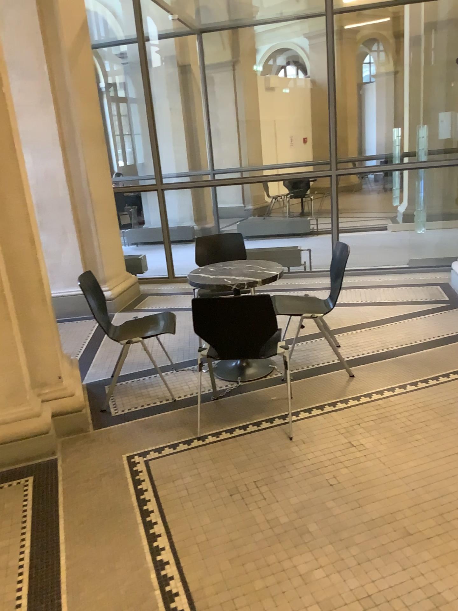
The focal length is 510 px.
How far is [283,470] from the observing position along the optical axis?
244 cm

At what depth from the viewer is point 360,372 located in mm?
3381

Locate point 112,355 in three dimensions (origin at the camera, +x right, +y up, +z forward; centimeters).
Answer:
(-94, -46, 411)

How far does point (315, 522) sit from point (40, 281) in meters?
1.87

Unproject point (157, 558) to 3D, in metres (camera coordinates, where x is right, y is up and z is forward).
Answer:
(-0.27, -1.01, 1.97)

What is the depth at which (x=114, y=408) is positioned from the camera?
3201 mm

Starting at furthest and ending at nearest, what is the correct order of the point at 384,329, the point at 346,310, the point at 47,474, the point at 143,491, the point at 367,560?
the point at 346,310, the point at 384,329, the point at 47,474, the point at 143,491, the point at 367,560

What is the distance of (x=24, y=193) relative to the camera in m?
2.73

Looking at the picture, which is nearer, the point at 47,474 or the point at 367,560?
the point at 367,560

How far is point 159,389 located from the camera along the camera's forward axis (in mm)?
3398

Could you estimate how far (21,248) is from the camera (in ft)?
8.87

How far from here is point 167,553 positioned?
6.52ft

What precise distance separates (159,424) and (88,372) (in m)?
1.11

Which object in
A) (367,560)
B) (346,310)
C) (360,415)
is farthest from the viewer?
(346,310)

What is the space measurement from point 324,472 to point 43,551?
49.9 inches

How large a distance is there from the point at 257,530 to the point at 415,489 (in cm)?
72

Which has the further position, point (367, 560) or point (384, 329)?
point (384, 329)

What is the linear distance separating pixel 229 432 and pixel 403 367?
4.34ft

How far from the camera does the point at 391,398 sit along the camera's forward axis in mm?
2996

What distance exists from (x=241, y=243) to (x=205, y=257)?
36 centimetres

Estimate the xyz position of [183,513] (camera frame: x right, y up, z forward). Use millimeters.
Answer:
(-192, -927, 2197)

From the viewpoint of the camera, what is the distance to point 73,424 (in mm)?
2871
